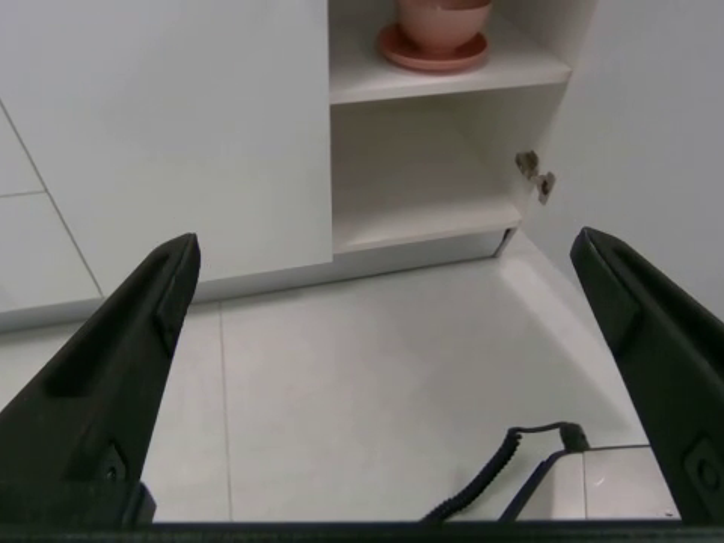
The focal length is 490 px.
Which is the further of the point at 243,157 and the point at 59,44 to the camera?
the point at 243,157

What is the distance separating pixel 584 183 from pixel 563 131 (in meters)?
0.088

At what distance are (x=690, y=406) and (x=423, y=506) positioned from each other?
2.154ft

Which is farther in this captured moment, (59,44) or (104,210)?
(104,210)

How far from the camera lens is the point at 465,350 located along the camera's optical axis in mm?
844

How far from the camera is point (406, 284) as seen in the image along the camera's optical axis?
93.6 cm

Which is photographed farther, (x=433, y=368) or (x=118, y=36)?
(x=433, y=368)

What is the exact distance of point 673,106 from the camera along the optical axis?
58.9 cm

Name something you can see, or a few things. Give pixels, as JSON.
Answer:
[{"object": "pink bowl", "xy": [444, 18]}]

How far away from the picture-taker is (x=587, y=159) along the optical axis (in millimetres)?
730

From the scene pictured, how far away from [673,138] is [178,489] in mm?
787

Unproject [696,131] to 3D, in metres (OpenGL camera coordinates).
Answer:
(0.385, 0.161, -0.570)

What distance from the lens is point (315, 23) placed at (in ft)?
1.908

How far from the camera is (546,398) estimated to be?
79.2 centimetres

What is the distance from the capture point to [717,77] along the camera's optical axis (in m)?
0.535

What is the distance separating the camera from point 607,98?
0.676 metres

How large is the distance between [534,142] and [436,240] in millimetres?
241

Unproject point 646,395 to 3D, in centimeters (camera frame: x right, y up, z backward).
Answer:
(5.7, -2.5, -9.9)
